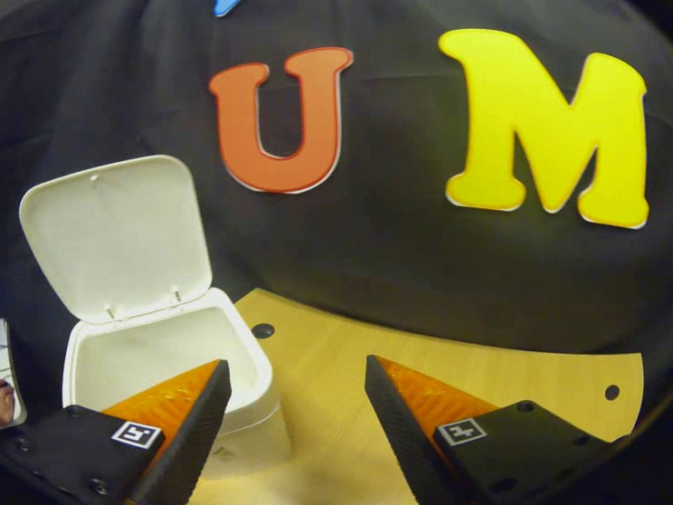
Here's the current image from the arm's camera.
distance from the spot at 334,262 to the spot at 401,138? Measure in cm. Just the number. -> 28.7
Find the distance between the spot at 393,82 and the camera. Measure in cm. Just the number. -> 35.0
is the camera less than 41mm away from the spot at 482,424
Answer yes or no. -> No.
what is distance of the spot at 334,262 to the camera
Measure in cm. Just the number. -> 55.6
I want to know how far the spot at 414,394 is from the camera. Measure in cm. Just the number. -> 11.0
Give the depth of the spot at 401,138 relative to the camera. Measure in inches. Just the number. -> 15.3
